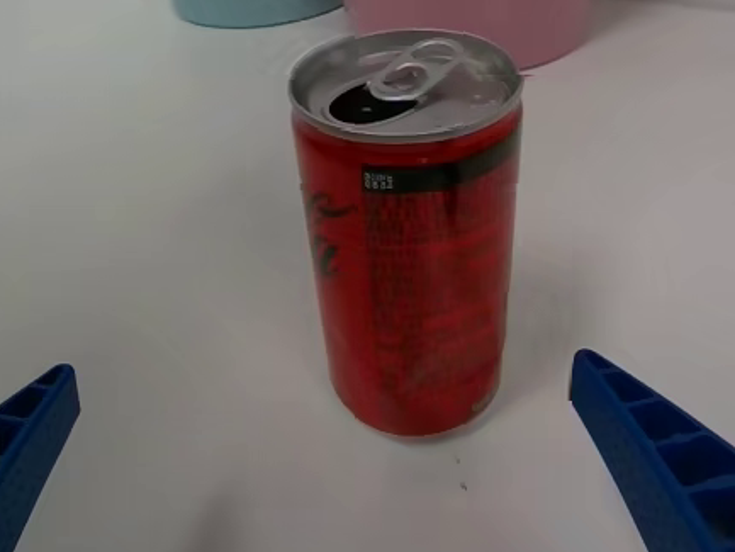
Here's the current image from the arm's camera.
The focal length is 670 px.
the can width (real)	4.8 cm
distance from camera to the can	13.4 cm
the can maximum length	11.0 cm
